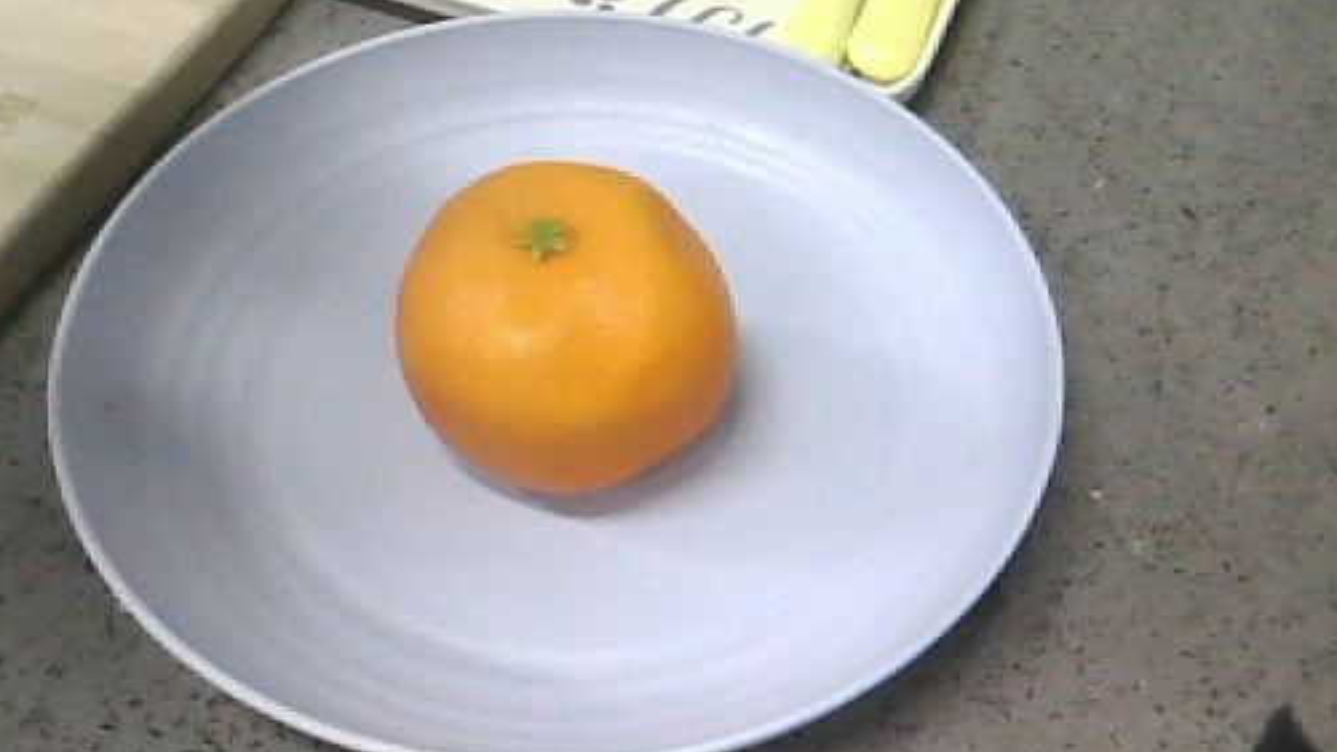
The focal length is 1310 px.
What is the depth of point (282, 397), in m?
0.324
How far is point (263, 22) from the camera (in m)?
0.394
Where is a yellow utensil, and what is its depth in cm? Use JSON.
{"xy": [822, 22], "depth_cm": 41.2}
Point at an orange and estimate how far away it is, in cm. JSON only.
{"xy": [568, 322], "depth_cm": 27.0}
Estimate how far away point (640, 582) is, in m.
0.301
